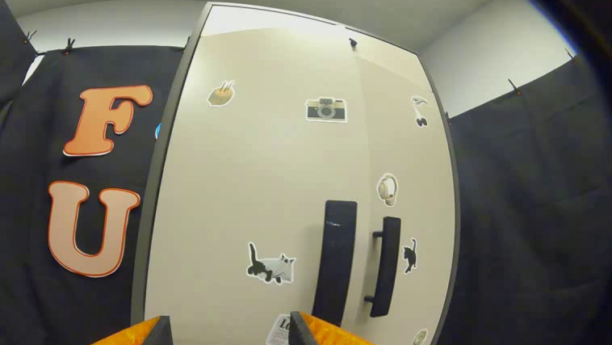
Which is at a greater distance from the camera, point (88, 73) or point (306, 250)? point (88, 73)
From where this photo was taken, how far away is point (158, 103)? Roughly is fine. approx. 30 inches
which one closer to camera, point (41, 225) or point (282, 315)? point (282, 315)
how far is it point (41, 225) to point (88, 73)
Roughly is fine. approx. 27 inches
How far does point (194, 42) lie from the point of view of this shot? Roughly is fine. approx. 13 inches
